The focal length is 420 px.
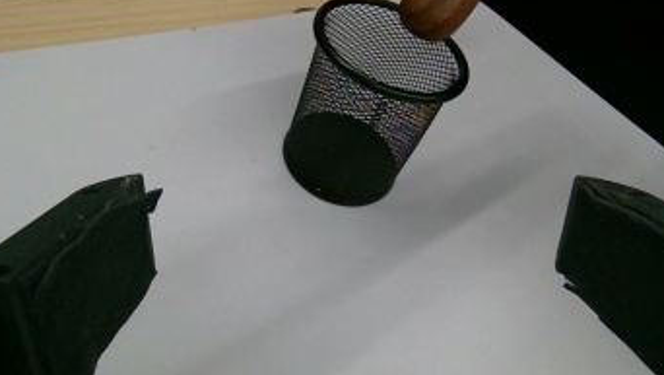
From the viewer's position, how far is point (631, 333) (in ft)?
0.245

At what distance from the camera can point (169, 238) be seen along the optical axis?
229mm

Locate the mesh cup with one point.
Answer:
(373,103)

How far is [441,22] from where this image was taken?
7.39 inches

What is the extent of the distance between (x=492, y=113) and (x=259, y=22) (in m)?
0.233

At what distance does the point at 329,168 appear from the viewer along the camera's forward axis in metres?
0.258

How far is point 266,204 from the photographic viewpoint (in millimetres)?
262

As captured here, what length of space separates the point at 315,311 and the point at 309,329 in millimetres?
10

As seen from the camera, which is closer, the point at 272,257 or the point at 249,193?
the point at 272,257

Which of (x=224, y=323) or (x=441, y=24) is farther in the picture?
(x=224, y=323)

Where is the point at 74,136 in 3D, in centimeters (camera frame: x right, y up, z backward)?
(-15.5, 3.0, -25.1)

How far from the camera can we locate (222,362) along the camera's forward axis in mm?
199

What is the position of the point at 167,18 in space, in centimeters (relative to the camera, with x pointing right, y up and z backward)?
(-14.9, 15.4, -38.1)

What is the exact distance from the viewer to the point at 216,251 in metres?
0.233

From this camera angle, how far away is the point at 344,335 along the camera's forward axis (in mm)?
225

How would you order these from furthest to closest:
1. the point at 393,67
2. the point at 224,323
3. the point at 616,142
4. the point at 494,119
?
the point at 616,142
the point at 494,119
the point at 393,67
the point at 224,323

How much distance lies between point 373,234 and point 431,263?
0.042 m

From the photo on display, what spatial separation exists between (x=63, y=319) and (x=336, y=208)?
21.8 centimetres
